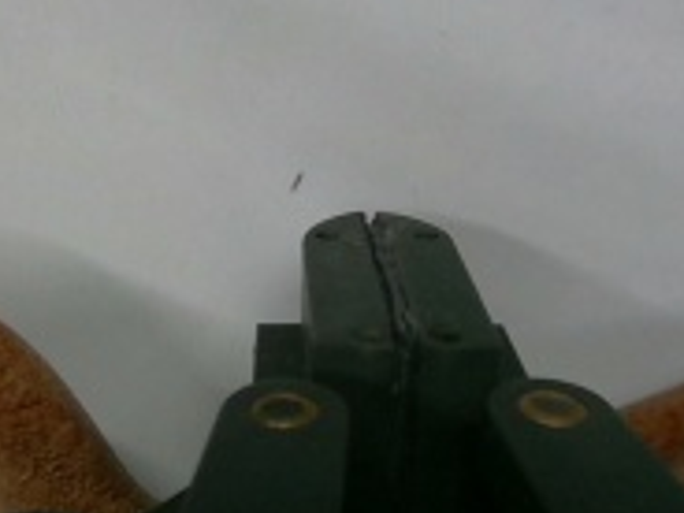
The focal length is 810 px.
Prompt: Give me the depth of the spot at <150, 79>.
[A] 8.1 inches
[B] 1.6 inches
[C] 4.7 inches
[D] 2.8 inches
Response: [C] 4.7 inches

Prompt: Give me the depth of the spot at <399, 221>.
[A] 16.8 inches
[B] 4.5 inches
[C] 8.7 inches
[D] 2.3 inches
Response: [B] 4.5 inches

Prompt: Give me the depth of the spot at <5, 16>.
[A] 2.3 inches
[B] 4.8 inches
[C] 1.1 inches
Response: [B] 4.8 inches

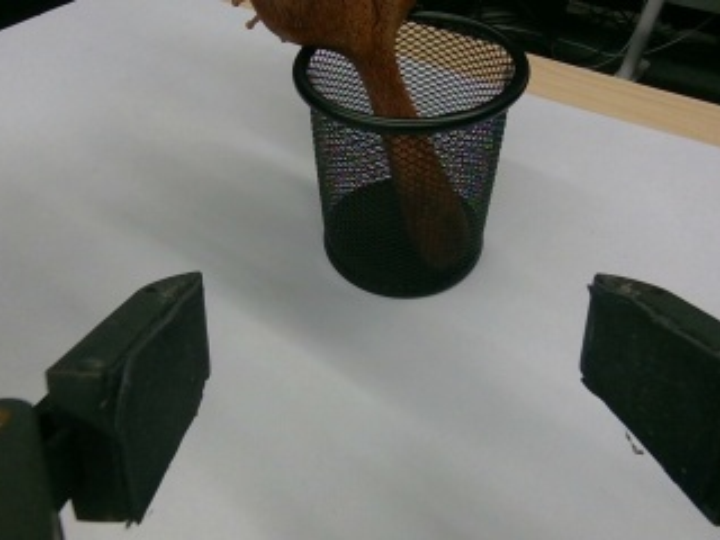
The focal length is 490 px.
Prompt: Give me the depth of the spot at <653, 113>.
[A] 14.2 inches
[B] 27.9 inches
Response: [A] 14.2 inches

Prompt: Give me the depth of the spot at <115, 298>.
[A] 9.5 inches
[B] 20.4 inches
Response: [A] 9.5 inches

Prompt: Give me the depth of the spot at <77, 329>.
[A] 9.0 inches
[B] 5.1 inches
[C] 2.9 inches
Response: [A] 9.0 inches

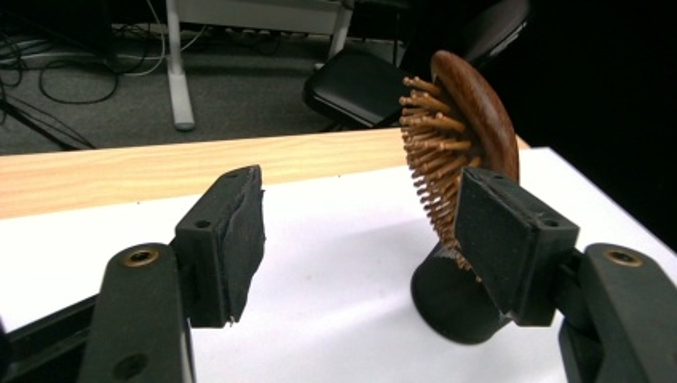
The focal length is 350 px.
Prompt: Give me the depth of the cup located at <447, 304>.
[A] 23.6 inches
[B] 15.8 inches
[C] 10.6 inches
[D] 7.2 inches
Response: [C] 10.6 inches

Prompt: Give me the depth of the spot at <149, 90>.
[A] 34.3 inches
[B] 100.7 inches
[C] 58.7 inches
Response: [C] 58.7 inches

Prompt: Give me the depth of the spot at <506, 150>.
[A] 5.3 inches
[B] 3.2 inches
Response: [A] 5.3 inches

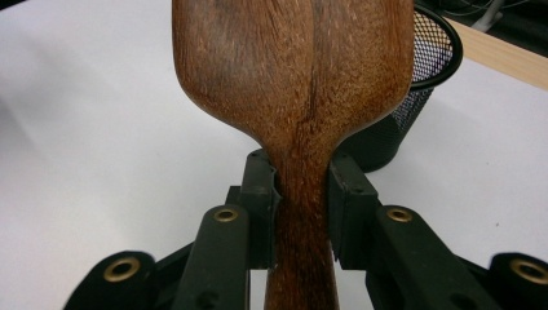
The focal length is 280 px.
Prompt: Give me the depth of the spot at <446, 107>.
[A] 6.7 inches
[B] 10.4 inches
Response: [B] 10.4 inches

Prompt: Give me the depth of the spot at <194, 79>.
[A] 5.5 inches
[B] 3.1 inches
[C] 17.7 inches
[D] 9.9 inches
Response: [B] 3.1 inches

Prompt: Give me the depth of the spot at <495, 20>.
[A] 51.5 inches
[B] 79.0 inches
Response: [A] 51.5 inches

